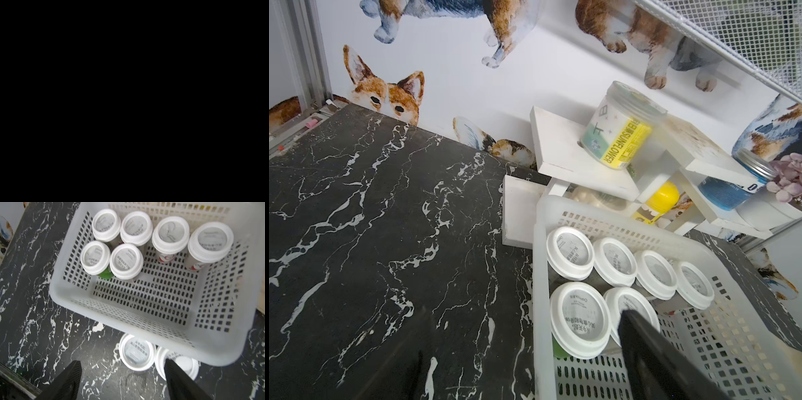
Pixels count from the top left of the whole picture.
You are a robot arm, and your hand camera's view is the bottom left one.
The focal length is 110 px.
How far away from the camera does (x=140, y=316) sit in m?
0.281

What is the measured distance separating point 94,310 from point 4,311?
0.401 metres

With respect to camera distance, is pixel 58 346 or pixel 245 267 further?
pixel 58 346

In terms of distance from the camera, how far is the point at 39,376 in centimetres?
29.8

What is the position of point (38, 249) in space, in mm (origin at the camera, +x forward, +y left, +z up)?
(379, 343, 175)

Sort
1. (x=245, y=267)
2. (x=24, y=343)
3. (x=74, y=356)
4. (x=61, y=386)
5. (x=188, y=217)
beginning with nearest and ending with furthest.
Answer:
(x=61, y=386) → (x=245, y=267) → (x=188, y=217) → (x=74, y=356) → (x=24, y=343)

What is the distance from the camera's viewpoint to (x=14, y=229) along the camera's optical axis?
0.455m

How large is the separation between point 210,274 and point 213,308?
0.263 feet

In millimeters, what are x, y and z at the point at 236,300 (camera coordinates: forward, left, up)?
(187, -159, 1)

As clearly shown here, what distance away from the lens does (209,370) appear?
0.260 meters

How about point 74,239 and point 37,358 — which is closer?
point 74,239

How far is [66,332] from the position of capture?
0.311 m

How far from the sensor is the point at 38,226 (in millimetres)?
401

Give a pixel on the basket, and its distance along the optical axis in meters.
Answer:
(209, 347), 0.187 meters

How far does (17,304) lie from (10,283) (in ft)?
0.287

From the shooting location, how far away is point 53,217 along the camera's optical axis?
400mm

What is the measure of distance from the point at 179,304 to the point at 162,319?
0.052m

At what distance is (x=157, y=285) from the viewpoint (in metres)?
0.300
